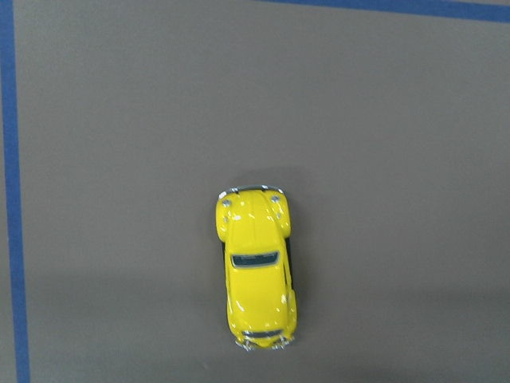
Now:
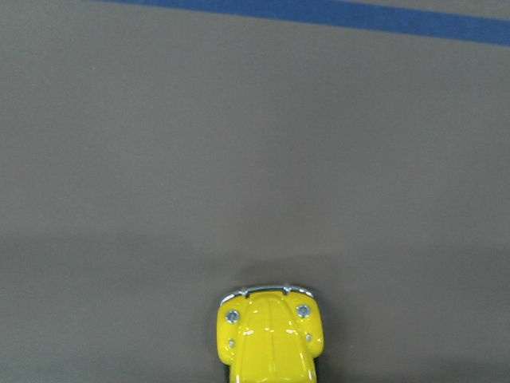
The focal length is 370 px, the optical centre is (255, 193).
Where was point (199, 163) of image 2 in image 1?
[205, 100]
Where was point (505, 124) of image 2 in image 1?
[419, 70]
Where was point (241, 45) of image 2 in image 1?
[232, 19]
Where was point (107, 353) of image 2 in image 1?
[139, 242]
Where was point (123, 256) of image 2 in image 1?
[152, 167]
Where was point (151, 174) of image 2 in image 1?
[173, 108]
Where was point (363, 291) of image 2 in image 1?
[323, 196]
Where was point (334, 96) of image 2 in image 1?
[296, 52]
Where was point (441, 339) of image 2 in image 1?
[384, 236]
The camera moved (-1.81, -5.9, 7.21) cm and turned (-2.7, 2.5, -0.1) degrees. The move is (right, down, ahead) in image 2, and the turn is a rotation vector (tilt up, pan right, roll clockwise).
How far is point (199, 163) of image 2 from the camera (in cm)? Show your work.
In image 1: (205, 100)
Lens distortion: small
Corrected for the turn = (205, 100) rotated by (2.7, -2.5, 0.1) degrees = (188, 80)
Parallax in y = 80 - 163 = -83 px
Pixels from centre = 80 - 193 = -113 px
Depth = (focal length × move down - pixels from centre × move ahead) / parallax = (370 × (-5.9) - (-113) × 7.21) / (-83) = (-2183 - (-814.73)) / (-83) = -1368.27 / (-83) = 16.5 cm
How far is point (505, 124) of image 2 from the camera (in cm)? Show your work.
In image 1: (419, 70)
Lens distortion: small
Corrected for the turn = (419, 70) rotated by (2.7, -2.5, 0.1) degrees = (403, 53)
Parallax in x = 403 - 505 = -102 px
Pixels from centre = 403 - 255 = 148 px
Depth = (focal length × move right - pixels from centre × move ahead) / parallax = (370 × (-1.81) - 148 × 7.21) / (-102) = (-669.7 - 1067.08) / (-102) = -1736.78 / (-102) = 17.0 cm
